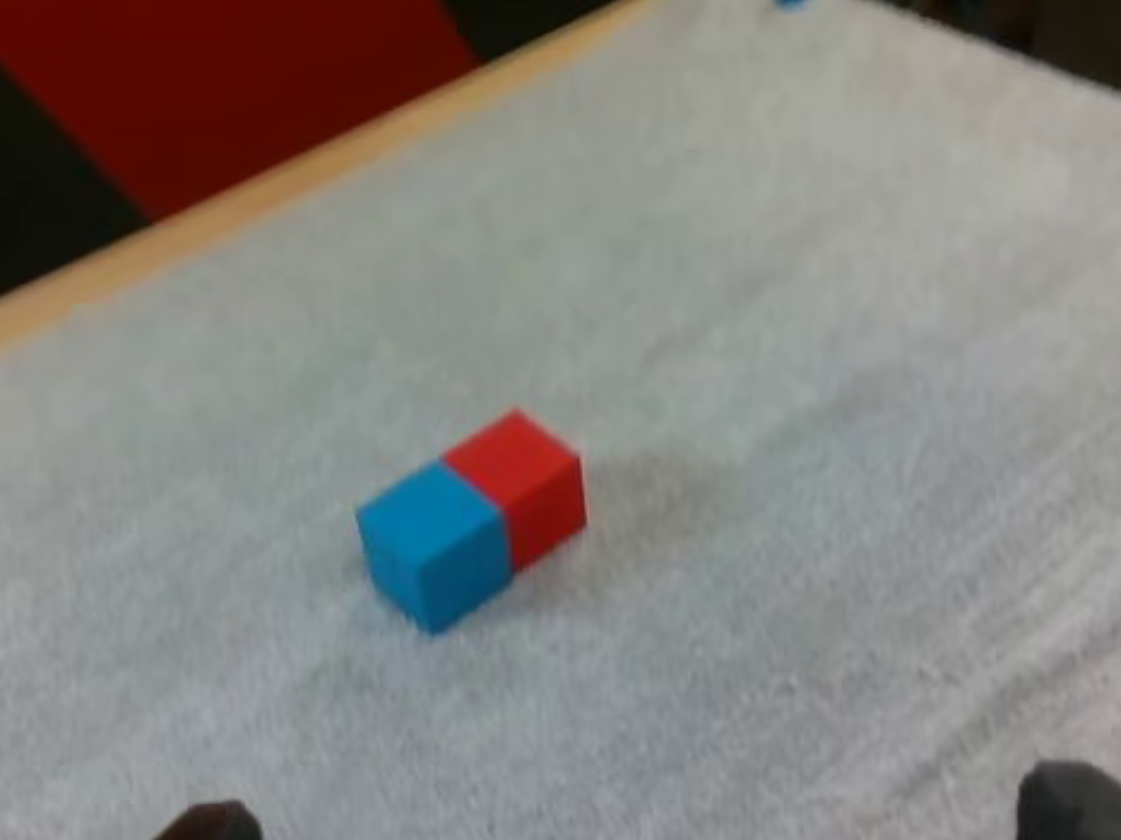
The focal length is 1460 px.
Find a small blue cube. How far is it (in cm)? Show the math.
Position in the image: (434, 537)
Edge pixels: (394, 486), (478, 603)
Span in pixels = sqrt((478 - 394)**2 + (603 - 486)**2) = 144 px
True span ~ 5.1 cm
Distance from the camera = focal length * true span / span in pixels = 1460 * 5.1 / 144 = 51.7 cm
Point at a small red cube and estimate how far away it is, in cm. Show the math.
Position in the image: (515, 460)
Edge pixels: (490, 427), (564, 540)
Span in pixels = sqrt((564 - 490)**2 + (540 - 427)**2) = 135 px
True span ~ 4.9 cm
Distance from the camera = focal length * true span / span in pixels = 1460 * 4.9 / 135 = 53.0 cm
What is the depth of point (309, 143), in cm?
109.8
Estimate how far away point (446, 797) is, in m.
0.469
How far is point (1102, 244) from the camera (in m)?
0.643
